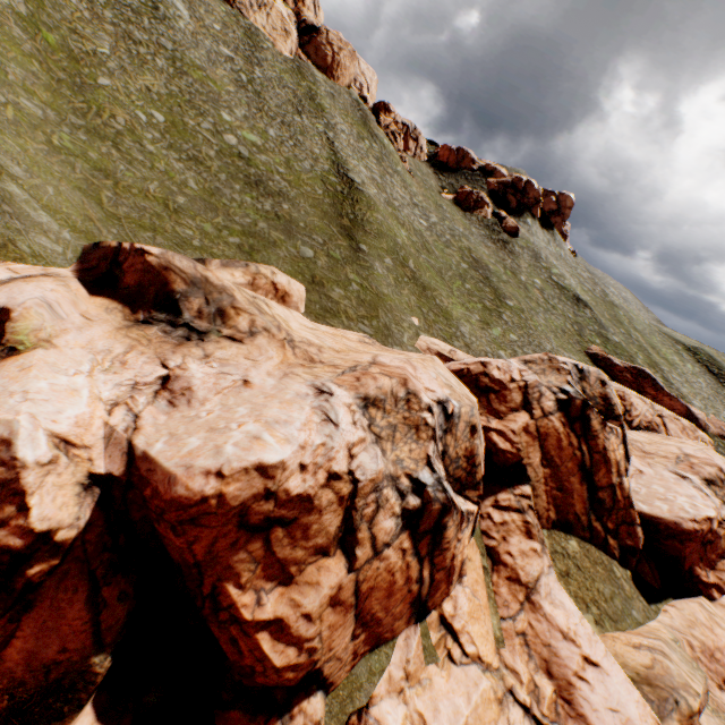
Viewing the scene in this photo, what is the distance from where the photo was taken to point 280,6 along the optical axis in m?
50.8

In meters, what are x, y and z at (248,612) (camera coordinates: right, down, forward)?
(-3.07, 6.74, 9.78)

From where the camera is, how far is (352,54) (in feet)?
181

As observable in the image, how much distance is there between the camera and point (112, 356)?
1335 cm

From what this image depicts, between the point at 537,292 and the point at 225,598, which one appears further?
the point at 537,292

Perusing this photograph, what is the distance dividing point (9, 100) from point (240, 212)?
12.6 m

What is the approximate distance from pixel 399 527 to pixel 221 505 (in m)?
6.21

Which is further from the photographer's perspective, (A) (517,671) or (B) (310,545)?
(A) (517,671)

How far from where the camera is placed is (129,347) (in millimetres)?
14062

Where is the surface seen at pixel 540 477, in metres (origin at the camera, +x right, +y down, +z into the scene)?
(10.91, 7.03, 22.16)

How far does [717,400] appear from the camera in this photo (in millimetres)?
58031

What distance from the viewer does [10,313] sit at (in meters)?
11.8

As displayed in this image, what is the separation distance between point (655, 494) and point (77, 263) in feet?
126

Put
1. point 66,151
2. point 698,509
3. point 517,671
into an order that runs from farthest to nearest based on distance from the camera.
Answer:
1. point 698,509
2. point 66,151
3. point 517,671

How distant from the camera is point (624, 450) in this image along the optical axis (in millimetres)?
25625

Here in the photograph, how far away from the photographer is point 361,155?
148ft

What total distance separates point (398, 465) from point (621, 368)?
45.7 meters

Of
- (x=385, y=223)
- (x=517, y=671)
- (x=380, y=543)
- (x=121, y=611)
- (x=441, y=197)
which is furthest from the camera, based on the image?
(x=441, y=197)

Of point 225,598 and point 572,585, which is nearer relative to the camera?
point 225,598

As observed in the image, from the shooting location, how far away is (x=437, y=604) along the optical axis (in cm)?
1550

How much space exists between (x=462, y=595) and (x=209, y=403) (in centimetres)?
1382

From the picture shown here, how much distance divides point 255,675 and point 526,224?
233ft

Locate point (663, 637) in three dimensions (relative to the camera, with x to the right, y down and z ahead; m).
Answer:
(15.84, 14.47, 19.09)
